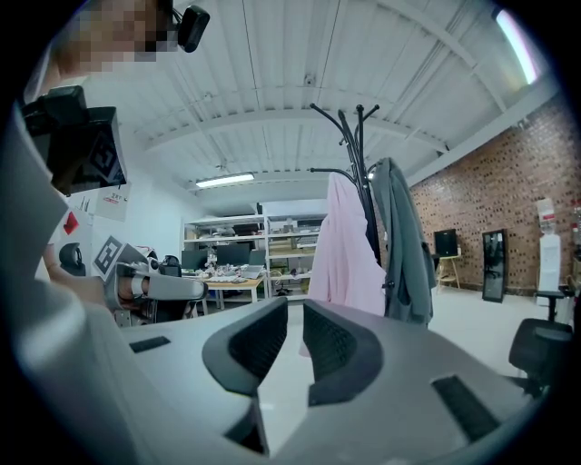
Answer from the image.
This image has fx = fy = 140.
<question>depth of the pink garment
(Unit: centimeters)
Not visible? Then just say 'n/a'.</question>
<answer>Somewhere near 32.3 cm.</answer>
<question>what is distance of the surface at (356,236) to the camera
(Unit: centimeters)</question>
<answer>Estimated at 31.4 cm.</answer>
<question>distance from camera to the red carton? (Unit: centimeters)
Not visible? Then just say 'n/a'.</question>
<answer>n/a</answer>
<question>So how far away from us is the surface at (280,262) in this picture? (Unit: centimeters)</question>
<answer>About 276.1 cm.</answer>
